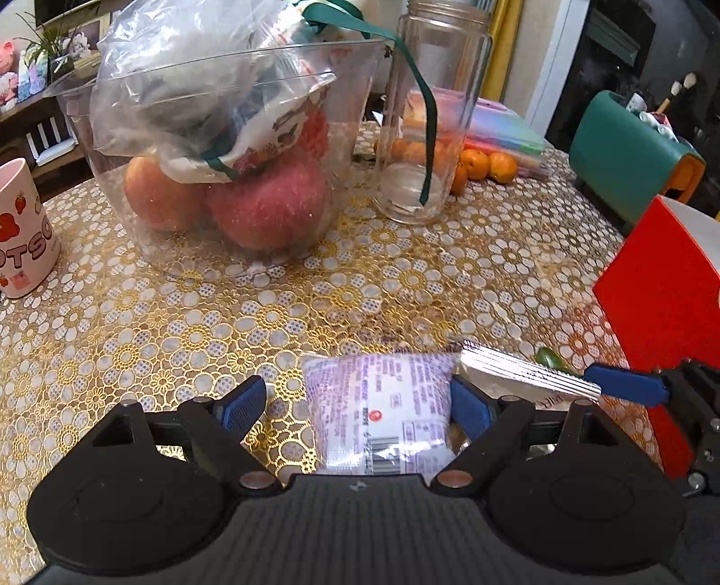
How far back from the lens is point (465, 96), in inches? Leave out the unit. 7.5
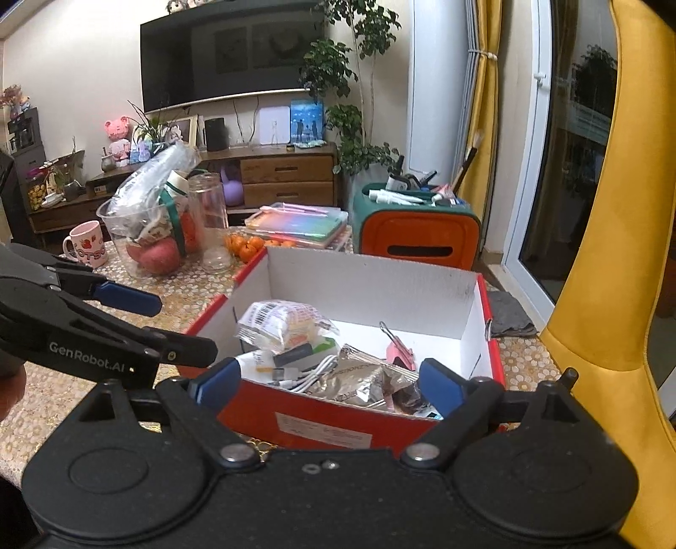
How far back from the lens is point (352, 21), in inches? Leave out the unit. 49.2
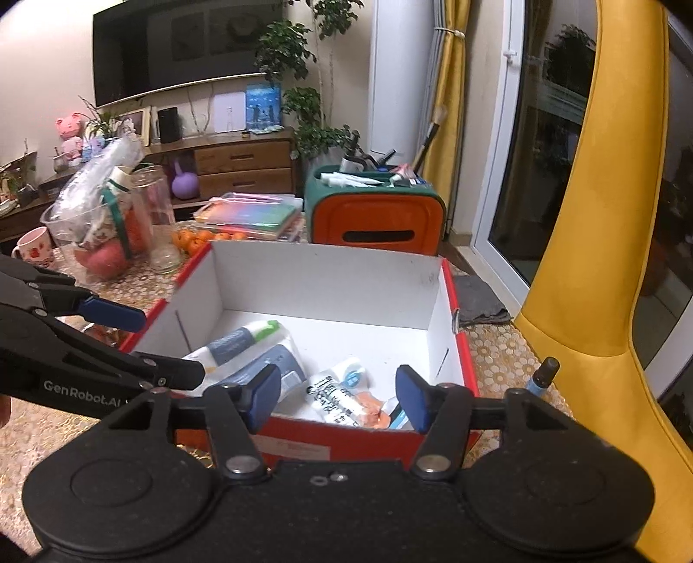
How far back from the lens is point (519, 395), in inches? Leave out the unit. 3.3
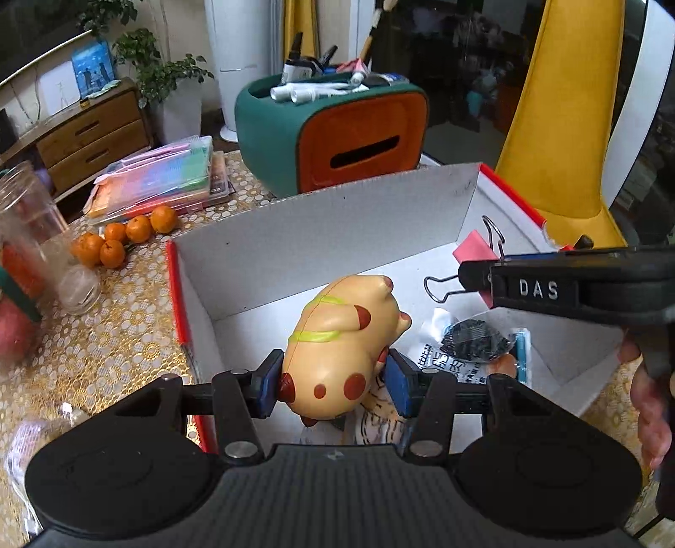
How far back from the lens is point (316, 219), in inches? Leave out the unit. 9.5
